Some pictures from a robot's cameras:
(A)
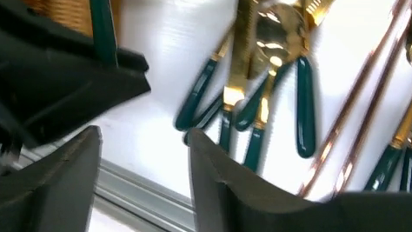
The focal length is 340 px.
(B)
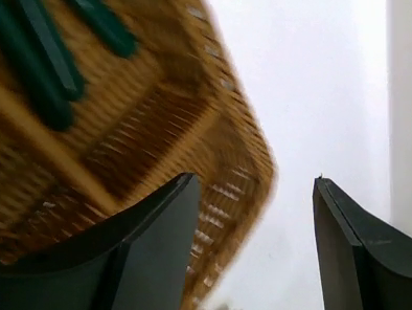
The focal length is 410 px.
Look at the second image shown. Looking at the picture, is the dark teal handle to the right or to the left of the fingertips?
left
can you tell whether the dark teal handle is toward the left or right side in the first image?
right
